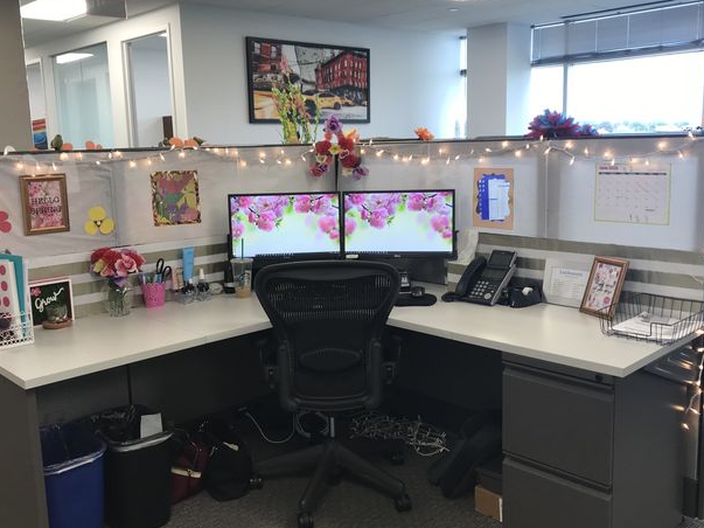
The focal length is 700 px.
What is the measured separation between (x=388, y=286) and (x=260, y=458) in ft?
3.82

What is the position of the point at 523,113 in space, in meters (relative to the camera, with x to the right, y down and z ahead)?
(2.19, -1.91, 8.85)

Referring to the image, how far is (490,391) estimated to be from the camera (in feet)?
10.5

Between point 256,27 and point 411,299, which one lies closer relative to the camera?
point 411,299

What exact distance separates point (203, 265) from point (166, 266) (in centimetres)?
20

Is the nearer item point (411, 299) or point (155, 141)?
point (411, 299)

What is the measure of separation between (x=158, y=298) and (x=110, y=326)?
327mm

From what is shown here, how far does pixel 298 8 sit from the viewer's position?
7.03 m

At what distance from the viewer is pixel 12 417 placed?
222 centimetres

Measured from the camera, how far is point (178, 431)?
2915mm

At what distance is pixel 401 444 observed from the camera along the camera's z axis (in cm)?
320

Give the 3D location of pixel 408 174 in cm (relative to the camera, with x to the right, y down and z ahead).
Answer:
(27, -43, 334)

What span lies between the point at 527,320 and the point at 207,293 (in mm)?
1408

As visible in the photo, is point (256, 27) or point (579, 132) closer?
point (579, 132)

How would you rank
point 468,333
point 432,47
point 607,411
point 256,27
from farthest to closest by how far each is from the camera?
point 432,47 → point 256,27 → point 468,333 → point 607,411

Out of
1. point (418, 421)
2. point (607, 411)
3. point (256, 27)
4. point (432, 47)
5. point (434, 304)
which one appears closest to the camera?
point (607, 411)

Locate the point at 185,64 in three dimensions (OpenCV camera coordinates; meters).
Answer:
(-1.60, -1.91, 6.67)

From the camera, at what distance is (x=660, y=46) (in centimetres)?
760

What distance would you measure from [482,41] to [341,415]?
6.45m

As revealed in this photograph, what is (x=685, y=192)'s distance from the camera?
95.9 inches

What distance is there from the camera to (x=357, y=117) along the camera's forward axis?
8153 millimetres

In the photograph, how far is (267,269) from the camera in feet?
7.82

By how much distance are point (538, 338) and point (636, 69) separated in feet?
22.1
